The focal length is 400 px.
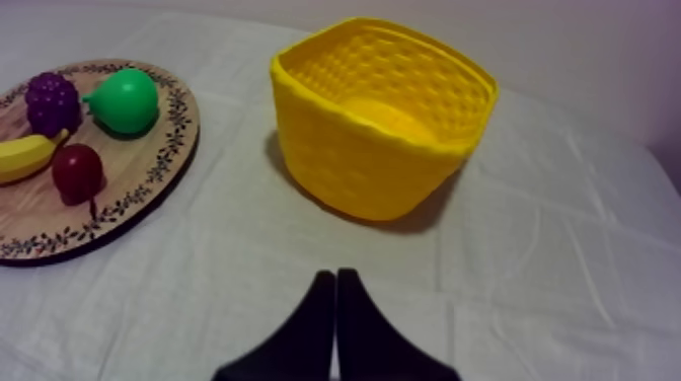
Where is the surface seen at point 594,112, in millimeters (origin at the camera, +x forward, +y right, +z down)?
(596, 432, -141)

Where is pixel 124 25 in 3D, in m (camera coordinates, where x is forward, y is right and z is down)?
(0.494, -0.350, -0.256)

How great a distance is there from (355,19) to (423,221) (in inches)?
8.79

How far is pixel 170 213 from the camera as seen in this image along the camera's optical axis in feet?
0.982

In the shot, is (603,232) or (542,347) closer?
(542,347)

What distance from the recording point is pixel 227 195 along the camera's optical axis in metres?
0.327

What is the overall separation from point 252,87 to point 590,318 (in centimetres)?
44.7

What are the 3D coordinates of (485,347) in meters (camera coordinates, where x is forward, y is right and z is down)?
(0.280, 0.105, 0.122)

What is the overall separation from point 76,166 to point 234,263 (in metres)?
0.153

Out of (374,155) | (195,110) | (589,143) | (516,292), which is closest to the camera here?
(374,155)

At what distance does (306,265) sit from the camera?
0.298 metres

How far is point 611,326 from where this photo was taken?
0.316 metres

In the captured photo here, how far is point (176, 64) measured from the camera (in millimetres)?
451

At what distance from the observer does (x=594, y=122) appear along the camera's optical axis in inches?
24.31

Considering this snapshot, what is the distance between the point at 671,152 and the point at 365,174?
72.2 centimetres

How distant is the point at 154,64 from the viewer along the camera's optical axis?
1.447ft

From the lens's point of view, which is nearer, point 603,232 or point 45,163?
point 45,163

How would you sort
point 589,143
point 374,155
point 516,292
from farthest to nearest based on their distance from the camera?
point 589,143
point 516,292
point 374,155

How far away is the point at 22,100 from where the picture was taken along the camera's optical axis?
336 mm

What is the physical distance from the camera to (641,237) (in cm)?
42.4

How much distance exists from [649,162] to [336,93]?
595mm

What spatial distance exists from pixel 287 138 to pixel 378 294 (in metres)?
0.143

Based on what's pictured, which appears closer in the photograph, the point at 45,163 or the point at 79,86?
the point at 45,163
